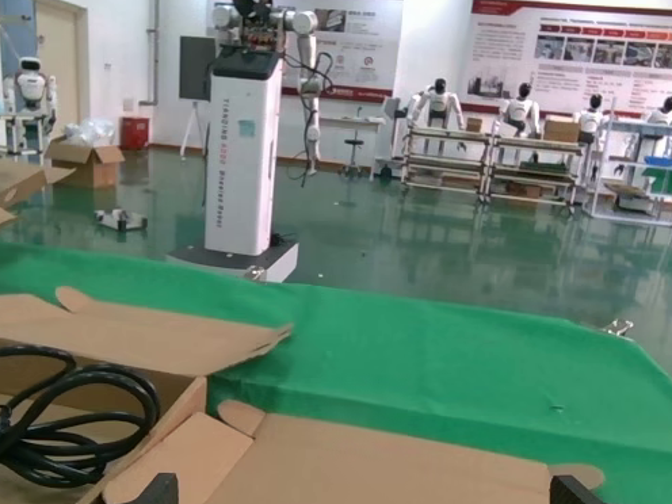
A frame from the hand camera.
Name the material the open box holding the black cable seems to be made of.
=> Brown cardboard
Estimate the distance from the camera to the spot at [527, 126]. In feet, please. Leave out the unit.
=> 19
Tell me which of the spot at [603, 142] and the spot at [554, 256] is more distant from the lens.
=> spot at [603, 142]
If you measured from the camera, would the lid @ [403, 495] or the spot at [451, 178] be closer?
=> lid @ [403, 495]
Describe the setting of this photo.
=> A robotics lab or workshop
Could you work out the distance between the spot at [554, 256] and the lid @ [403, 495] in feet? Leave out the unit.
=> 14
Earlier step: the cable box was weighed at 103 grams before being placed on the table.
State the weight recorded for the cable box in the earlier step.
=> The cable box was recorded as weighing 103 grams.
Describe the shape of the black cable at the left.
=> Coiled into loose loops
